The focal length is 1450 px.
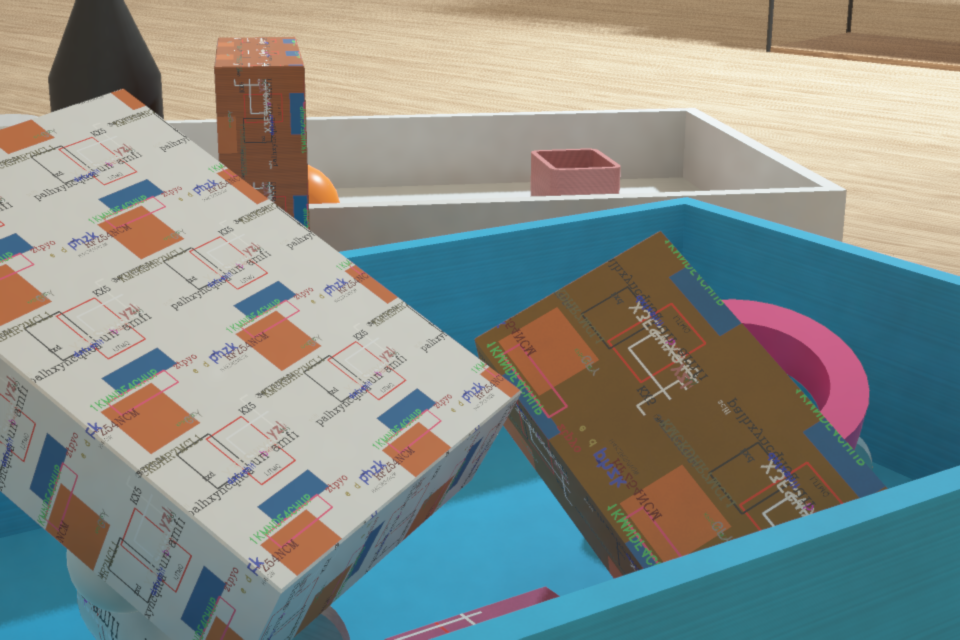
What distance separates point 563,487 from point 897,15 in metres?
2.81

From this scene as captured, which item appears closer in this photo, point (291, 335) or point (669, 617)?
point (669, 617)

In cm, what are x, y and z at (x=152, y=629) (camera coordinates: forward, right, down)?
(53.5, -12.1, 11.5)

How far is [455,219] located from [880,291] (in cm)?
40.8

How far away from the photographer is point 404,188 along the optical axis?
4.906ft

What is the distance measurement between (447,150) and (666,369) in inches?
37.15

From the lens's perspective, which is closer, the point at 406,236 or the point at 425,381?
the point at 425,381

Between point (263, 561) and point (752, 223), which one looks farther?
point (752, 223)

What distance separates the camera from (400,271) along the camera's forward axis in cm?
82.1

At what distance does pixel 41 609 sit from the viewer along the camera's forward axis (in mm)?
662

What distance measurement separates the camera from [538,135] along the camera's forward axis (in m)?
1.51

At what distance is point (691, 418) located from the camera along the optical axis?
57.2 cm

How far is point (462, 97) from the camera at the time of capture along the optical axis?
81.59 inches

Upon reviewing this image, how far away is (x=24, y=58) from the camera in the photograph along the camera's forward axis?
7.990ft

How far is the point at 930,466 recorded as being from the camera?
31.20 inches

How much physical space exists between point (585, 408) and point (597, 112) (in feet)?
3.20

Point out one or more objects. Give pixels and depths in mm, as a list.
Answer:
- box (663, 414): 575 mm

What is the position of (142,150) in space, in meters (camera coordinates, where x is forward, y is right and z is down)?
(0.595, -0.139, -0.070)
